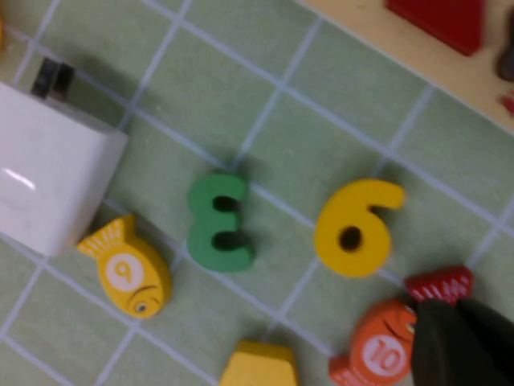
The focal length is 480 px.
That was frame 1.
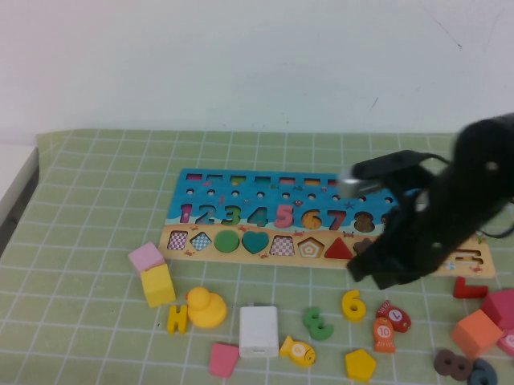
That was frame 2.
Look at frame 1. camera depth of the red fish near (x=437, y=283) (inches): 7
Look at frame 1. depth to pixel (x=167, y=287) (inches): 8
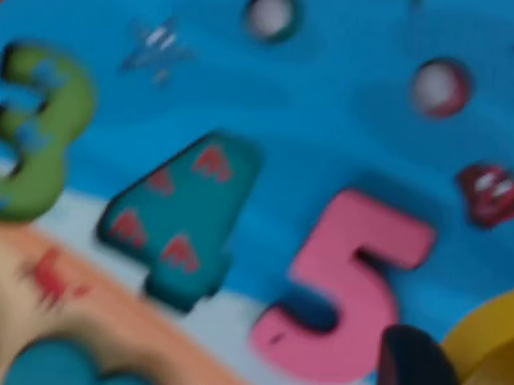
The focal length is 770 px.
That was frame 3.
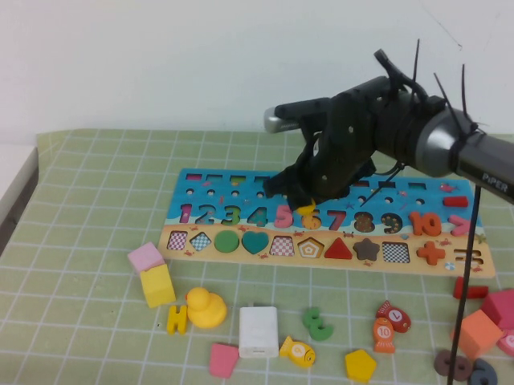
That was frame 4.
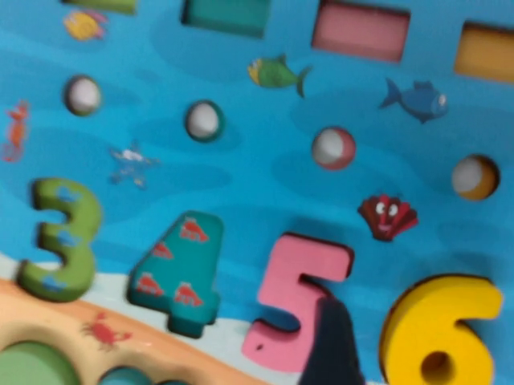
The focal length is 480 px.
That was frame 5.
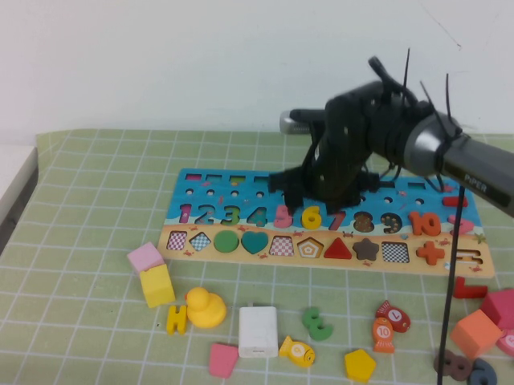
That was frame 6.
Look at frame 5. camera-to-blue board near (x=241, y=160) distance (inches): 6
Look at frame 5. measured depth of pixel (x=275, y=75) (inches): 6
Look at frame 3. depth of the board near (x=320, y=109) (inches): 7
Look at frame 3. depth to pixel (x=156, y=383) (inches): 7
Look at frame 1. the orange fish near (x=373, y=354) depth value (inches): 8
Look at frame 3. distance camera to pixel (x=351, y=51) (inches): 7
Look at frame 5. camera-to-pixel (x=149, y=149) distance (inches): 6
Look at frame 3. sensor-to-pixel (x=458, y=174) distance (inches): 7
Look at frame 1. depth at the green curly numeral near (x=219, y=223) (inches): 7
